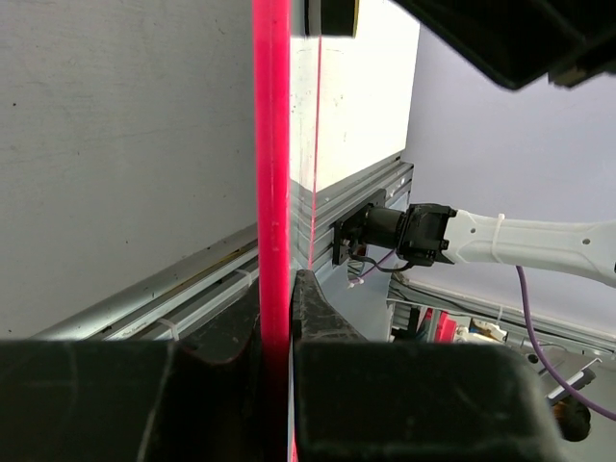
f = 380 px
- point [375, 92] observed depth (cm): 55
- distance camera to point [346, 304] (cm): 63
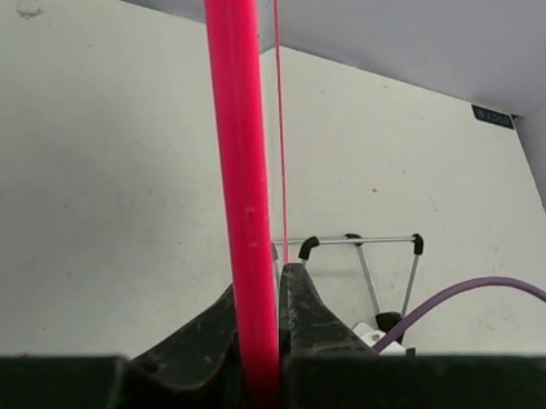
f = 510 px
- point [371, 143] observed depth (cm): 74
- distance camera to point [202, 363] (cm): 8
